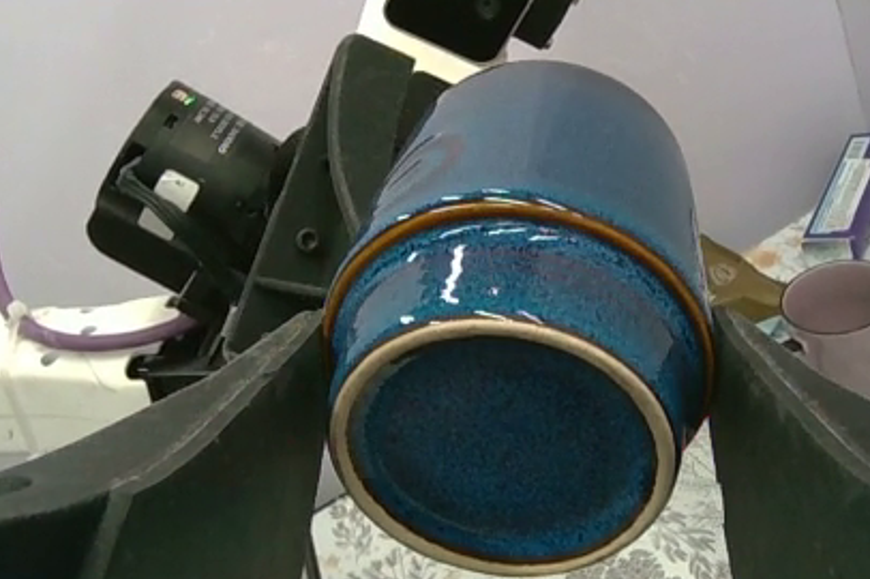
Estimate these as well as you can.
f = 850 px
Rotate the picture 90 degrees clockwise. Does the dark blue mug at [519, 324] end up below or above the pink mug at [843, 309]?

above

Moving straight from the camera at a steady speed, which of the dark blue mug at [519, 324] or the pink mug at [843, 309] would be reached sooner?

the dark blue mug

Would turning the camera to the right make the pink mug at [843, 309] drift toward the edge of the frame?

no

